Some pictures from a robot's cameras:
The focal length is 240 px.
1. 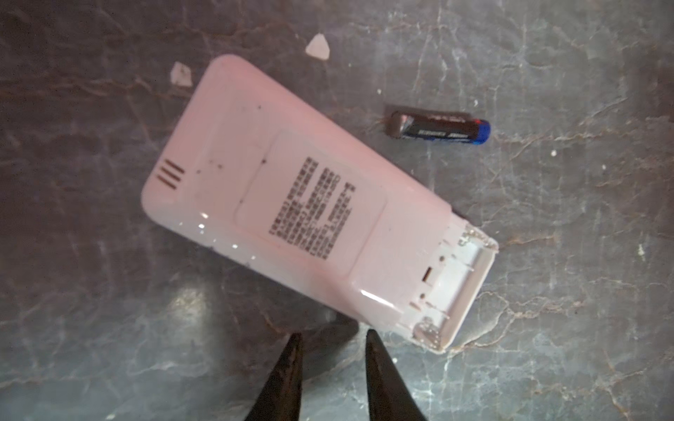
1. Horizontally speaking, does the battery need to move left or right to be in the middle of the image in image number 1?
Left
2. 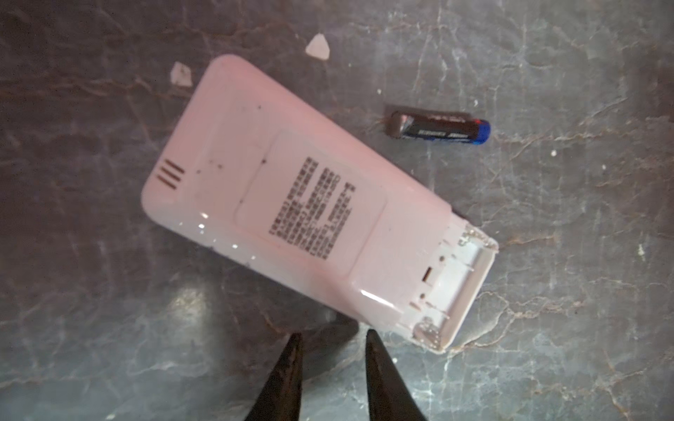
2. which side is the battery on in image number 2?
Right
